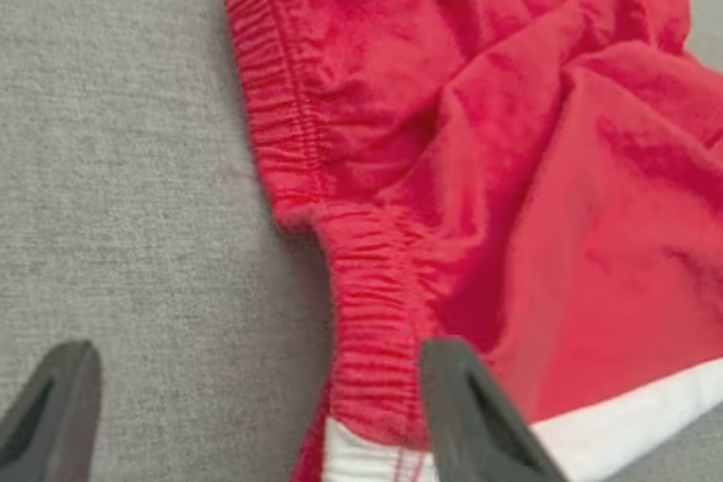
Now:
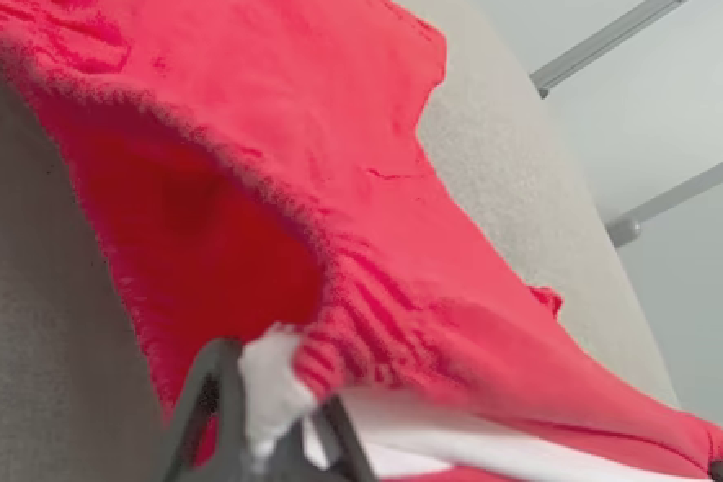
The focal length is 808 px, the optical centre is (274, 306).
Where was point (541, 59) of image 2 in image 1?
out of view
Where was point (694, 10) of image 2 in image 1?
out of view
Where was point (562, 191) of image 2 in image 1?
out of view
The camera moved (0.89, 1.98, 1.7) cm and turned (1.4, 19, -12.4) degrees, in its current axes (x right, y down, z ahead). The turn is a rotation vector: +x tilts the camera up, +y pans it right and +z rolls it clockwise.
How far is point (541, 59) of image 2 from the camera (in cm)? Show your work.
Match in image 1: out of view, so can't triangulate
Depth by eye ≈ 127.0 cm
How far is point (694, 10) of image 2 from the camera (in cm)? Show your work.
Match in image 1: out of view, so can't triangulate
Depth by eye ≈ 123.2 cm
